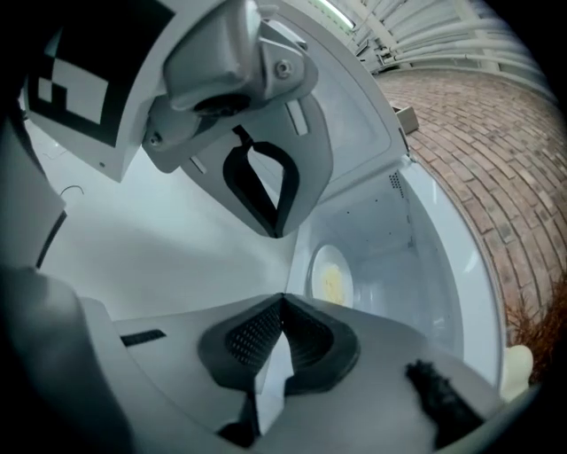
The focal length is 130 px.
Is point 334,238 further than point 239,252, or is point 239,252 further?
point 334,238

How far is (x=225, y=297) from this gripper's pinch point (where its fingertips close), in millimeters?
84

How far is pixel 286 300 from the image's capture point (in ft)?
0.269

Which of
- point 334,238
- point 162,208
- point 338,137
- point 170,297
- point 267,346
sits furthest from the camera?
point 334,238

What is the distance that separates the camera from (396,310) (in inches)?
9.37

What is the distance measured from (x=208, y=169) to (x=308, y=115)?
0.245 ft

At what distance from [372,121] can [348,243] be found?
0.274 meters

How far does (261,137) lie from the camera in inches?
2.82

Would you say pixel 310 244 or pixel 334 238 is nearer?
pixel 310 244

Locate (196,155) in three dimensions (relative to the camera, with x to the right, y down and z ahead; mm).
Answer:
(-62, -49, 77)

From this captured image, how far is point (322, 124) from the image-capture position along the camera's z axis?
0.208 feet

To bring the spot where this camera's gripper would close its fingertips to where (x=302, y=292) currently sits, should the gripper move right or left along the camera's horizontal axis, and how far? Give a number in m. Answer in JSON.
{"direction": "right", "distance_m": 0.031}

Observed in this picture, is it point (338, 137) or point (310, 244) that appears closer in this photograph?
point (338, 137)

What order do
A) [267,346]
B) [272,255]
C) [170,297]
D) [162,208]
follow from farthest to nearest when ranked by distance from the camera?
[272,255]
[162,208]
[170,297]
[267,346]

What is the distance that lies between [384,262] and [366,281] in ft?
0.244

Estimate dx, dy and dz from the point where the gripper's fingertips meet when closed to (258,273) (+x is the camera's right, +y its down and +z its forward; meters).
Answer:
(-0.032, 0.015, 0.080)

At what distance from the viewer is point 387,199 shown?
0.206 metres

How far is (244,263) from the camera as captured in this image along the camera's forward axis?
0.586ft

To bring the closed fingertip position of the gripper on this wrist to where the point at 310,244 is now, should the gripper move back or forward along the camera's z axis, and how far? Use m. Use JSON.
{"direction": "forward", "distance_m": 0.112}

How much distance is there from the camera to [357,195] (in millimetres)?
214

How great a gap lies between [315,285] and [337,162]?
0.188 m

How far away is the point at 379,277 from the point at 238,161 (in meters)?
0.416

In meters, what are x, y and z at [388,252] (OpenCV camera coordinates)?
(0.284, 0.071, 0.313)

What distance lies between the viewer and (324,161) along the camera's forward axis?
0.261ft

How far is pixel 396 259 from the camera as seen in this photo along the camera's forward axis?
297 millimetres

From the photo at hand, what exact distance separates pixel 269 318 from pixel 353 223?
271 millimetres

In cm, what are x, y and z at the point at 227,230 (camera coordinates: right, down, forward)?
(-8.1, 0.5, 17.8)
